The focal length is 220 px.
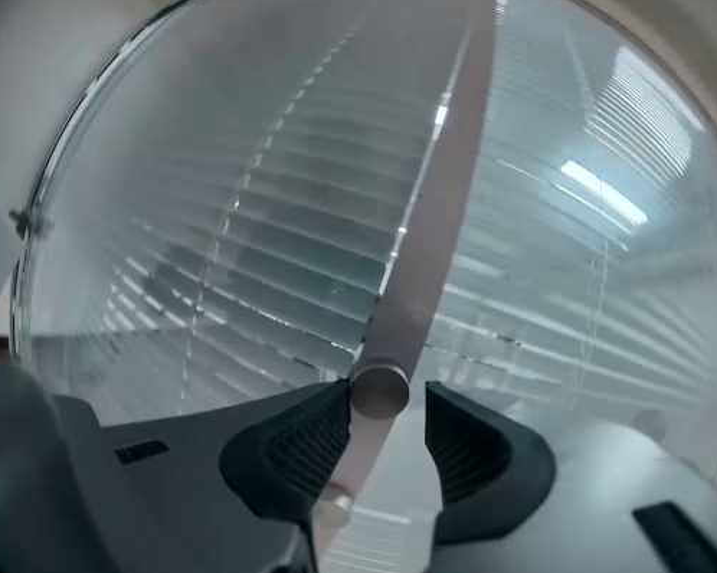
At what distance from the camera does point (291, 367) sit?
183mm

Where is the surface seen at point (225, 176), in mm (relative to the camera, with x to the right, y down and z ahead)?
(-144, -114, 199)

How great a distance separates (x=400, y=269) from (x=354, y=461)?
124 millimetres

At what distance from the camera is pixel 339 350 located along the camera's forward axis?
0.176 metres

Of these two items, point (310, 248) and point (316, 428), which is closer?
point (316, 428)

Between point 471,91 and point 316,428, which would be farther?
point 471,91

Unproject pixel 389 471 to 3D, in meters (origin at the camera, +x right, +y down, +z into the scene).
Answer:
(0.025, 0.176, 0.172)

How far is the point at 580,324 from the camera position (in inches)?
5.86

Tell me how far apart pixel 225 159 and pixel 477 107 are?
24.9 centimetres

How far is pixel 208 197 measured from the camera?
7.95 inches

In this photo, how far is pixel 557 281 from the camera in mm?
155

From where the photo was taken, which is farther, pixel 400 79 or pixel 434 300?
pixel 400 79

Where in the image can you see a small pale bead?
(333,503)

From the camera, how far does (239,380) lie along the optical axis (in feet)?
0.626

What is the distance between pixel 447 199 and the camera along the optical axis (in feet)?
0.366

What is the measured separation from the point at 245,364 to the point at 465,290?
20.8cm

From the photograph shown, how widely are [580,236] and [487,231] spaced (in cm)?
11.4

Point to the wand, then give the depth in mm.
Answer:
(421, 236), 113 mm

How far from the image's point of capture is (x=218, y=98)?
0.212 metres
